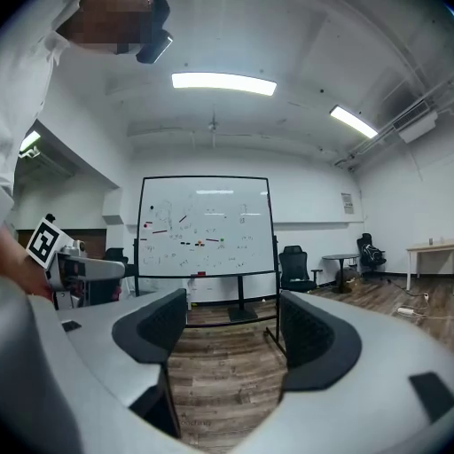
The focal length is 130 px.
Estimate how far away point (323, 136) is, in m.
2.40
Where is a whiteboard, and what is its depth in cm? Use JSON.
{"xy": [206, 226], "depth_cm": 115.8}
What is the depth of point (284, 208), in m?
2.63
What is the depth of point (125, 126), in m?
1.79
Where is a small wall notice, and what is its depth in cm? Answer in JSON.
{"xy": [349, 204], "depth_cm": 297.8}
